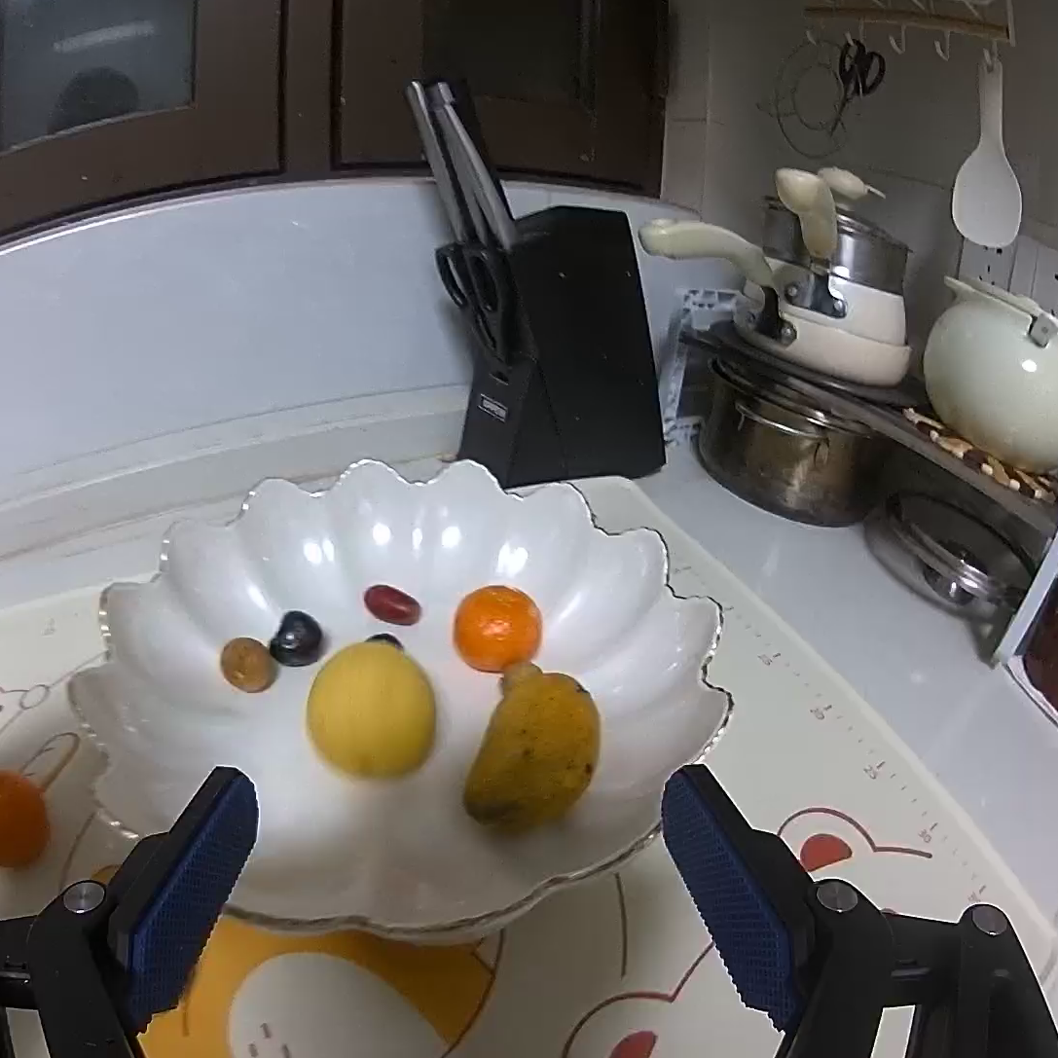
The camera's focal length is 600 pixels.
Which direction word would mislead someone about where the yellow lemon at x=370, y=710 is relative to the mango at x=533, y=751, right or left? right
Someone meant to say 'the right one' of the yellow lemon at x=370, y=710 and the black knife block at x=563, y=347, as the camera sees them, but said 'the left one' by mistake. Which did they intend, the yellow lemon at x=370, y=710 or the black knife block at x=563, y=347? the black knife block
Cutting away the image from the bottom up, is the yellow lemon at x=370, y=710 gone before the black knife block at x=563, y=347? yes
If a level laser beam moves upward across the image from its bottom, which of the mango at x=533, y=751 or the black knife block at x=563, y=347 does it cross first? the mango
